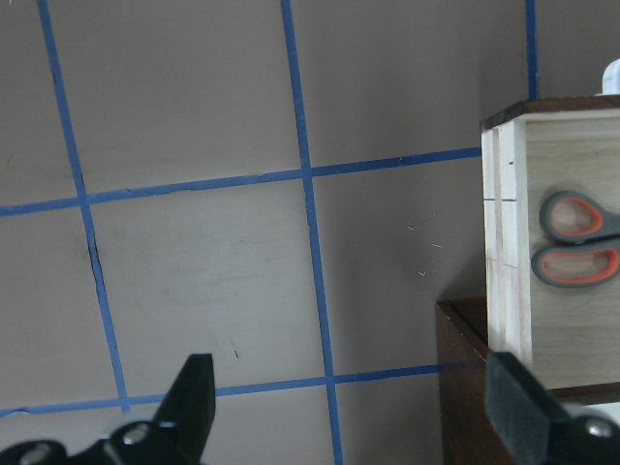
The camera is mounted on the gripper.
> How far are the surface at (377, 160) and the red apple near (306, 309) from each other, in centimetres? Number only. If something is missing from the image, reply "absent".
absent
